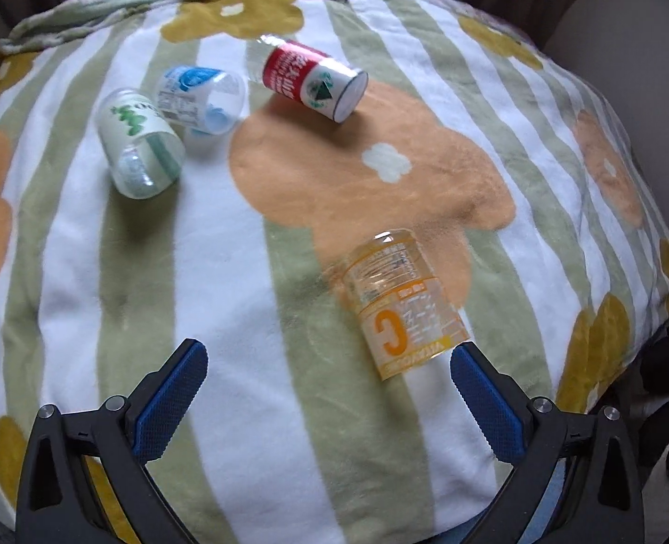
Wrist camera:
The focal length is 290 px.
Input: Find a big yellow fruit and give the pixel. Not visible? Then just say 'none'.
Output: none
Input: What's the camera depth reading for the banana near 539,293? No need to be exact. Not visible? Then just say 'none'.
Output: none
Input: Looking at this photo, what's the depth of the surface at 343,158? No need to be exact.
Output: 0.26 m.
Input: At which pixel can you see the flowered striped blanket, and how far away, in m? Not visible? Then just say 'none'.
Output: 245,263, 0.21 m
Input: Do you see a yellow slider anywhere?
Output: No.
Input: Determine whether the surface at 345,223 is positioned farther from the camera than the surface at 429,149.
Output: No.
